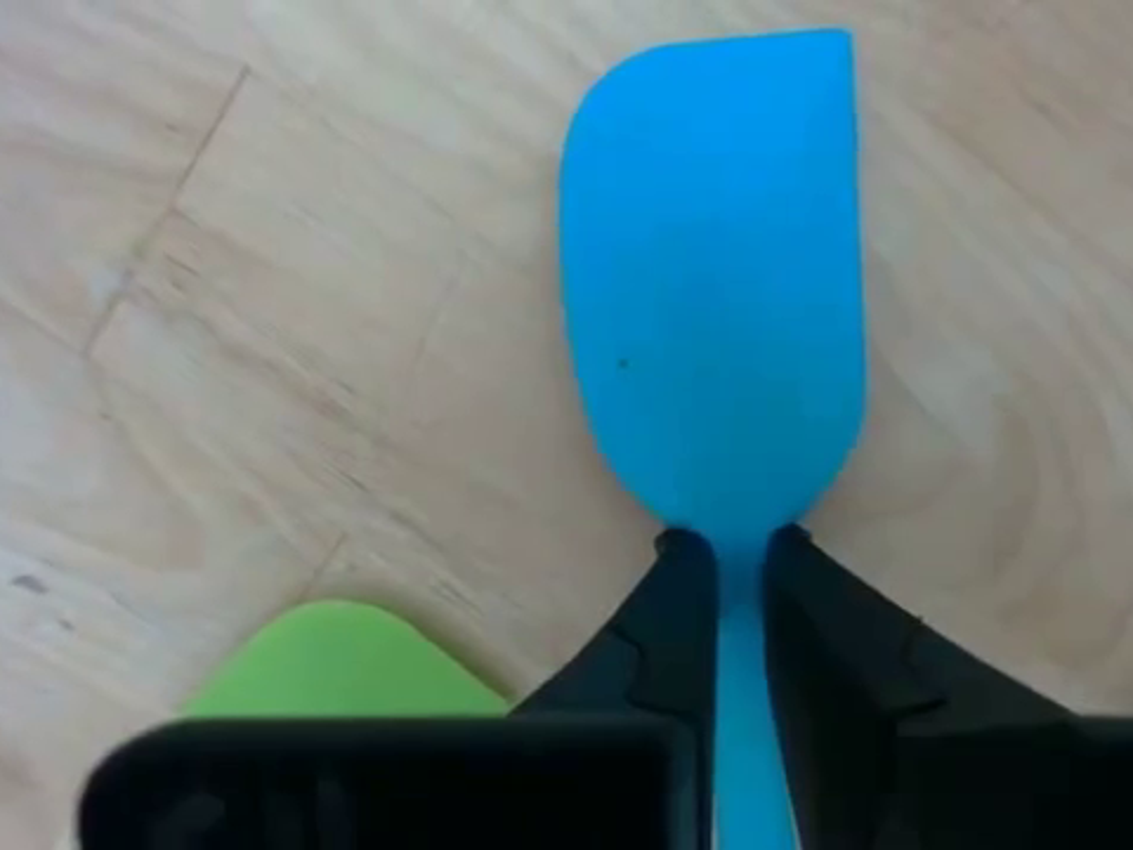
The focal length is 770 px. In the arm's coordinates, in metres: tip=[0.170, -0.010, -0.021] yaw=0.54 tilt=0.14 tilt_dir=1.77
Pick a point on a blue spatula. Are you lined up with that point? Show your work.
Blue spatula: pixel (709, 173)
Going straight down, the gripper lands at: (731, 559)
Error right in the picture ≈ -0.006 m
Error up in the picture ≈ 0.051 m
Picture right, in the arm's axes = (cos(yaw), sin(yaw)) = (cos(0.54), sin(0.54)) = (0.858, 0.514)
Picture up, in the arm's axes = (-sin(yaw), cos(yaw)) = (-0.514, 0.858)
Move = error right * picture right + error up * picture up = -0.006 * (0.858, 0.514) + 0.051 * (-0.514, 0.858) = (-0.031, 0.041) m
Goal = tip + move = (0.170, -0.010) + (-0.031, 0.041) = (0.139, 0.031) m
Distance to move = sqrt((-0.031)^2 + 0.041^2) = 0.051 m
Lined up (within 0.02 m)? 0.051 >= 0.02, so no
